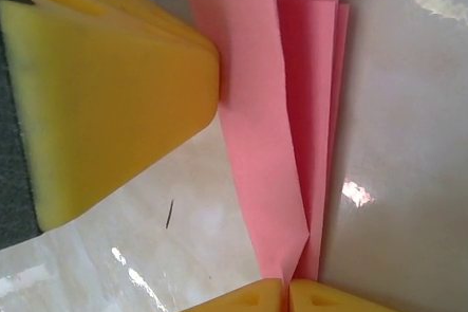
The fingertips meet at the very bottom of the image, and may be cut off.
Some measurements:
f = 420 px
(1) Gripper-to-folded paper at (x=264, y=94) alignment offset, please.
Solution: The offset is 0 cm to the left and 4 cm up.
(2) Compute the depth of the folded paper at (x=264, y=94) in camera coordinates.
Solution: 8 cm or so.
